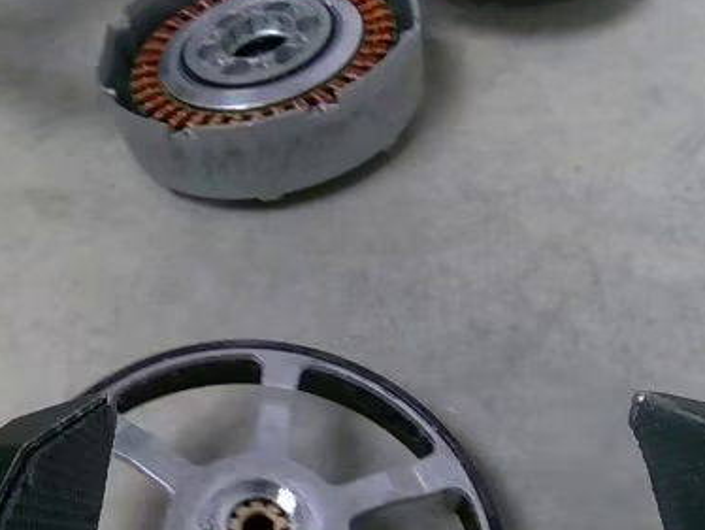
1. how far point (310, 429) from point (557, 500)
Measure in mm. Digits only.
46
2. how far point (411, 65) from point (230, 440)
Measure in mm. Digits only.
107
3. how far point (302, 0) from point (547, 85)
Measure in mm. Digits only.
71
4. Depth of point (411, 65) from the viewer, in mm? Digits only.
195
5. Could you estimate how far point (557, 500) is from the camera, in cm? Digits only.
12.9
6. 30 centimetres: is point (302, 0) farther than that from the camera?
no
